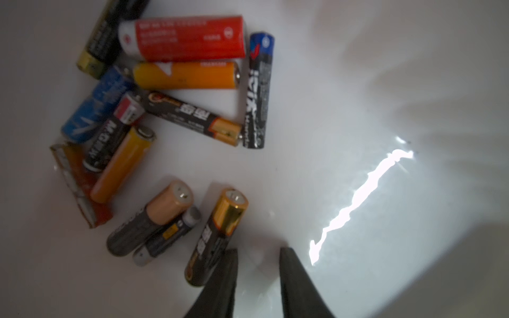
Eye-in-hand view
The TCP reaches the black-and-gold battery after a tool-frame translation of 1.9cm left, 2.0cm up and 0.4cm back.
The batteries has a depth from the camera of 7.6cm.
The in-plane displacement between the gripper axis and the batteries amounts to 2.8cm left and 8.3cm up.
